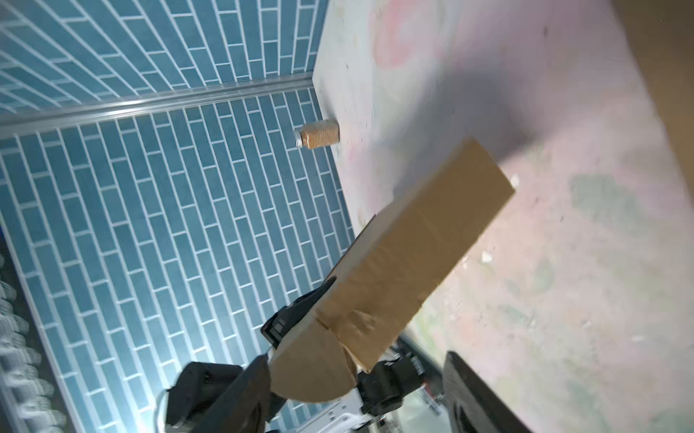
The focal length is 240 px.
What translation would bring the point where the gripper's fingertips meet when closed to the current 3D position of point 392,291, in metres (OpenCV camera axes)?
(0.027, -0.011, 0.064)

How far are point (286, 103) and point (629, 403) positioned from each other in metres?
0.890

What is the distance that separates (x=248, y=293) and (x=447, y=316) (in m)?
0.582

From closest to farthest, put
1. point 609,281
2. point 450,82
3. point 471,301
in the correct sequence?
point 609,281 → point 450,82 → point 471,301

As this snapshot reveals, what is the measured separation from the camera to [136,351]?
0.652 metres

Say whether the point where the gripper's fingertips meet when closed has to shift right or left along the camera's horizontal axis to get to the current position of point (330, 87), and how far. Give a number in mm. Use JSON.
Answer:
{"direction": "left", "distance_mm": 54}

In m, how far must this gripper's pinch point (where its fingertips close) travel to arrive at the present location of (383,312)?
0.065

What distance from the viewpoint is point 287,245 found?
0.779 meters

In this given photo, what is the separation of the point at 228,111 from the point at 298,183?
0.282 meters

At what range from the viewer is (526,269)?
24.4 cm

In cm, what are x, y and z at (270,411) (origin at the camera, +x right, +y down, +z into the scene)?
(-7.2, 15.1, 21.3)

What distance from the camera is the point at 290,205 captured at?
785mm

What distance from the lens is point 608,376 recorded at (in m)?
0.199

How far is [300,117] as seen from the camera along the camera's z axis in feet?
2.623

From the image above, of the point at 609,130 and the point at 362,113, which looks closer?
the point at 609,130

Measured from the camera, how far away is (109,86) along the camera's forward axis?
59.2 cm

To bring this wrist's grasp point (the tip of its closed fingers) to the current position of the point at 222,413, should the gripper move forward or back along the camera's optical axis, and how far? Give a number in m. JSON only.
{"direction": "back", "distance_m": 0.028}

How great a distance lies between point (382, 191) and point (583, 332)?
0.357 metres

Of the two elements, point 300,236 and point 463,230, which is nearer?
point 463,230

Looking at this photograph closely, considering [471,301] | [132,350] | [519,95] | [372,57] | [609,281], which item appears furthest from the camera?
[132,350]

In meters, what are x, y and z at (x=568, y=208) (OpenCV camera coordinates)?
(0.170, -0.014, 0.193)

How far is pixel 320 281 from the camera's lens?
0.808m

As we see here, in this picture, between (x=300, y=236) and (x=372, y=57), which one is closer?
(x=372, y=57)

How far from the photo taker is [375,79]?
0.408 m

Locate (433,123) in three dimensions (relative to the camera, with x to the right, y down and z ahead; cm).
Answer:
(10.2, -12.2, 30.9)

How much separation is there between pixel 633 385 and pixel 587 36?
0.237 metres

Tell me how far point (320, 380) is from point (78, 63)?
0.772m
